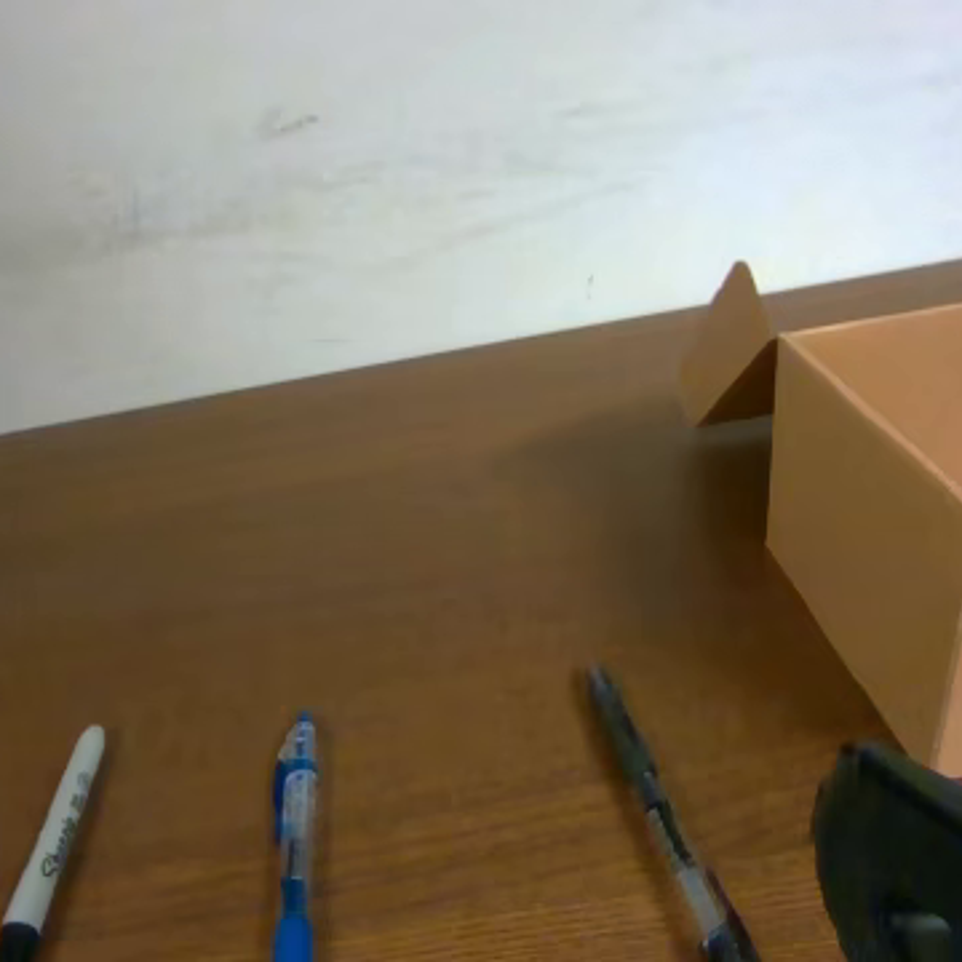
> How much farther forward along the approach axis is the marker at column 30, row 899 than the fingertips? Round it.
0.12 metres
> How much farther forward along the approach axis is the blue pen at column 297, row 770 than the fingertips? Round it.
0.16 metres
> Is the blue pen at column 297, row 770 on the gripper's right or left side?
left
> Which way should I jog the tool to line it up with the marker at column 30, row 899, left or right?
left
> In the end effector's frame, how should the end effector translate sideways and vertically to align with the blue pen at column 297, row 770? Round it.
left 0.04 metres; down 0.15 metres
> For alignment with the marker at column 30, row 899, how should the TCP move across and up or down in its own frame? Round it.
left 0.12 metres; down 0.17 metres
